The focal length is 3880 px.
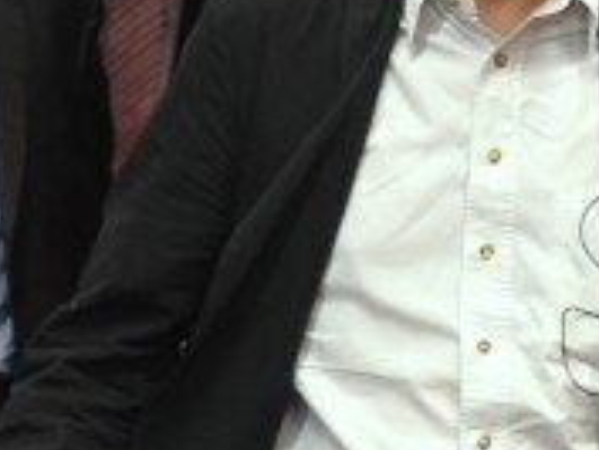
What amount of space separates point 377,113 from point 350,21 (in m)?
0.08

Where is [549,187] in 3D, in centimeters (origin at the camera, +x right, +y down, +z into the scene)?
(21, -3, 326)

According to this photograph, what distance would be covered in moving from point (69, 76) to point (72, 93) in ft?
0.08

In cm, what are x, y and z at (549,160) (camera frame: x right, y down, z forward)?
(21, -5, 327)

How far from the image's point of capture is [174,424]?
3330 millimetres

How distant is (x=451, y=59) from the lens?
10.9 feet

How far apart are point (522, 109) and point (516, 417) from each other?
27 centimetres

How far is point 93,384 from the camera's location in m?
3.35

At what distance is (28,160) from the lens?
16.4 feet

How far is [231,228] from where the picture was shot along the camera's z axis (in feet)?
11.0

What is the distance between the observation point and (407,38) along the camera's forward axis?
10.9ft

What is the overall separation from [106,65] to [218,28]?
2365 millimetres

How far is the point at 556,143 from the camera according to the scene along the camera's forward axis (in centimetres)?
328

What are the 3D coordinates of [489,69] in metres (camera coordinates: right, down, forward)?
(0.16, -0.13, 3.30)

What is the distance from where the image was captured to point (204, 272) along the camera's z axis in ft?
11.0

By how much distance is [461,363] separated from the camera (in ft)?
10.5

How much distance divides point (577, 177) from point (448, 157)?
4.3 inches

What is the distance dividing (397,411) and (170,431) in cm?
21
